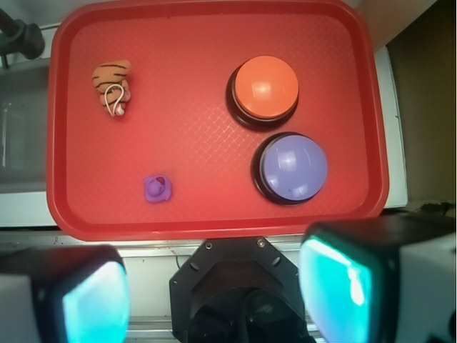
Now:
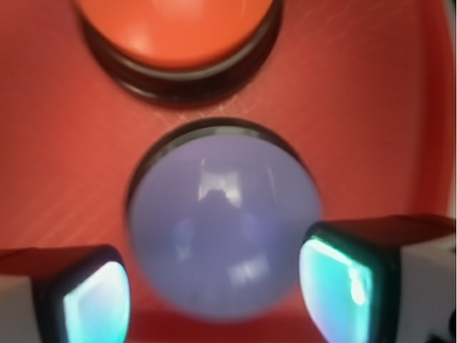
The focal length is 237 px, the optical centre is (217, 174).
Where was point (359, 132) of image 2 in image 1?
[338, 130]
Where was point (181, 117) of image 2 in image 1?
[266, 134]
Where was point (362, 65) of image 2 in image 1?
[335, 103]
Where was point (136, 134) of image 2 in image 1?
[250, 143]
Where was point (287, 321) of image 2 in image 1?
[321, 214]
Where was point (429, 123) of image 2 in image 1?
[369, 122]
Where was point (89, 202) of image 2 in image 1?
[235, 171]
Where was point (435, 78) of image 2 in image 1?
[369, 102]
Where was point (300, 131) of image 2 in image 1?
[314, 133]
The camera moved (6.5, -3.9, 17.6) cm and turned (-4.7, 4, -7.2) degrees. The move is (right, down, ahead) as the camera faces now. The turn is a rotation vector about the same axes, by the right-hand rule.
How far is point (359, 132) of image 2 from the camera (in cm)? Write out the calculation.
Match in image 1: (338, 130)
Lens distortion: too large to triangulate
Depth ≈ 11.7 cm
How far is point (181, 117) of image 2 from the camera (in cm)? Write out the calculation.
Match in image 1: (266, 134)
Lens distortion: small
With the camera's turn undone = (266, 134) rotated by (4.7, -4, 7.2) degrees = (255, 120)
Disparity in x = 255 - 181 = 74 px
Pixels from centre = 255 - 217 = 38 px
Depth = (focal length * move right - pixels from centre * move ahead) / disparity = (237 * 6.5 - 38 * 17.6) / 74 = (1540.5 - 668.8) / 74 = 871.7 / 74 = 11.8 cm
